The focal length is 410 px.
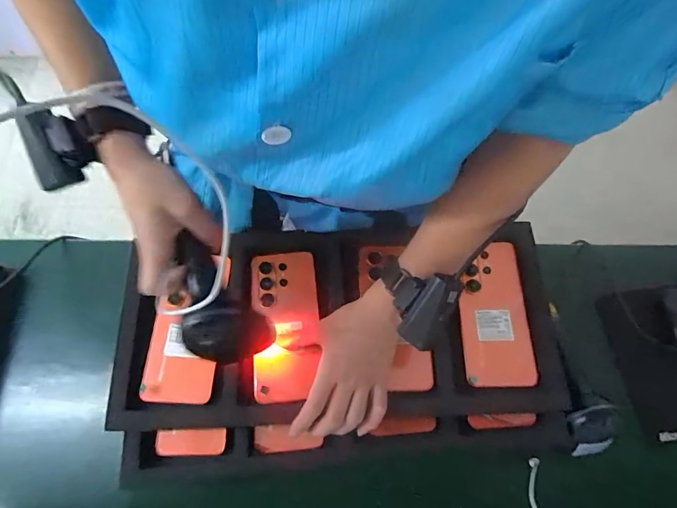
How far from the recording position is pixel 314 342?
0.440 meters

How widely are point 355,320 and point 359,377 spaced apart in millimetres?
57

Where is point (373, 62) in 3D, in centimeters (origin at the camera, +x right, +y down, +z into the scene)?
(1.9, -10.5, 22.5)

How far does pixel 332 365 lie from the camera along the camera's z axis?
420 millimetres

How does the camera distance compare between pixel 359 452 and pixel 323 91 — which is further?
pixel 359 452

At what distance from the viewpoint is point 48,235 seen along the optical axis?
1.355 m

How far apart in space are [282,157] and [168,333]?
0.268 m

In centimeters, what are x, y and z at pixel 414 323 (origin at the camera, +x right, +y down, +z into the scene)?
(6.8, 6.3, 36.9)

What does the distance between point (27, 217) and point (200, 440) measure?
131.8cm

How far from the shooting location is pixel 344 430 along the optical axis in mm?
416

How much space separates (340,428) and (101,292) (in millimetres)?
418

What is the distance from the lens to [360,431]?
1.411 ft

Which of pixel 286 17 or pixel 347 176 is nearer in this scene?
pixel 286 17

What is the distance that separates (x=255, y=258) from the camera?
1.646 ft

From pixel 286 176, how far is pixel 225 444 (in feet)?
1.044

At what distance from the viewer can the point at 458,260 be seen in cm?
37.3

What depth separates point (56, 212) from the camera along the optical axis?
1.373 meters

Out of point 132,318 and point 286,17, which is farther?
point 132,318

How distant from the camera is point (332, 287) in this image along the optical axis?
1.618ft

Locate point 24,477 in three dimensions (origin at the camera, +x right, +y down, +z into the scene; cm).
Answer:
(-39.1, 27.9, 51.2)

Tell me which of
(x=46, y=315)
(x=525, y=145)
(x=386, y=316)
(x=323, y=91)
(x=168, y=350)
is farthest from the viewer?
(x=46, y=315)

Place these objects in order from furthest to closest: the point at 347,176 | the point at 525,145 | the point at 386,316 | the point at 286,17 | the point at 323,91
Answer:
the point at 386,316, the point at 525,145, the point at 347,176, the point at 323,91, the point at 286,17

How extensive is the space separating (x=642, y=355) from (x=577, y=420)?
0.171 m
